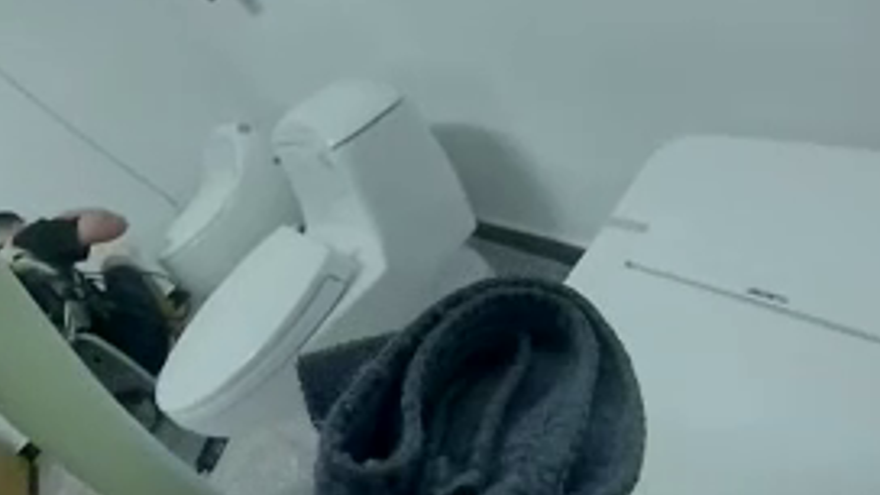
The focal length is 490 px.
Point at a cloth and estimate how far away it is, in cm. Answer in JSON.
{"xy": [480, 431], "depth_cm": 8.4}
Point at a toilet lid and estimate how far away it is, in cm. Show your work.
Position in the image: (279, 296)
Endpoints: (174, 415), (326, 243)
Size in pixels = sqrt((326 - 174)^2 + (415 - 243)^2) = 230 px
Actual size ≈ 42.0 cm
Depth = focal length * actual size / size in pixels = 490 * 42.0 / 230 = 89.5 cm
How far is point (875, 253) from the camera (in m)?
0.306
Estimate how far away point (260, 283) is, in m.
0.947
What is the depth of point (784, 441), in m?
0.269
